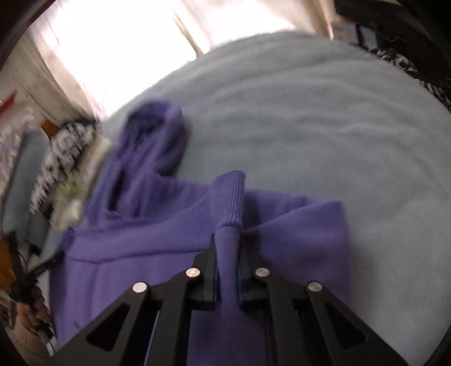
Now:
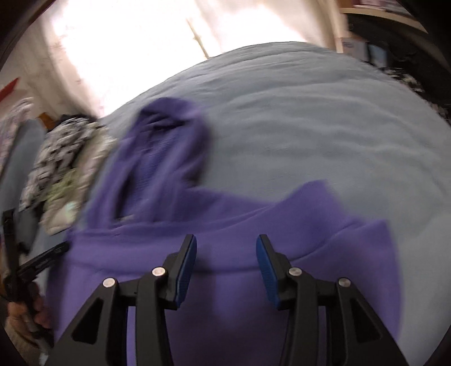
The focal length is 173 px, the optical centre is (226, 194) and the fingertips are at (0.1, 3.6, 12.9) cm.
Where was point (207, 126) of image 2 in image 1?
[185, 122]
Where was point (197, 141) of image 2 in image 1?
[172, 137]
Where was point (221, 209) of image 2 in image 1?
[186, 198]
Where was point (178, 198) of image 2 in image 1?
[150, 191]
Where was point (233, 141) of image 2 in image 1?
[206, 133]
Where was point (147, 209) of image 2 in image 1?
[130, 204]
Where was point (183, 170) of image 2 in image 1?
[159, 166]
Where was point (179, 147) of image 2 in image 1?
[158, 144]
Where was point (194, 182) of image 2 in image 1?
[169, 173]
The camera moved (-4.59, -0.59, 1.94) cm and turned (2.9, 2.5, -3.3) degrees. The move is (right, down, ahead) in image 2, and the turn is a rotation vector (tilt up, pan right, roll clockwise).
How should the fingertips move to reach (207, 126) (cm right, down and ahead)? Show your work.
Same point in image 1: (185, 122)
Lens distortion: too large to triangulate
Depth by eye ~ 27.7 cm
Right of the camera ~ -3.2 cm
Down from the camera ~ -11.6 cm
Offset = (right, down, depth) - fingertips = (-3.2, -11.6, 27.7) - (0.1, 3.6, 12.9) = (-3.3, -15.2, 14.8) cm
Would closing now pinch that exact spot? no
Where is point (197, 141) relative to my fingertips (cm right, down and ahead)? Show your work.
Same point in image 1: (172, 137)
Lens distortion: too large to triangulate
Depth by eye ~ 22.2 cm
Right of the camera ~ -3.9 cm
Down from the camera ~ -7.1 cm
Offset = (right, down, depth) - fingertips = (-3.9, -7.1, 22.2) - (0.1, 3.6, 12.9) = (-4.0, -10.7, 9.3) cm
Would closing now pinch that exact spot? no
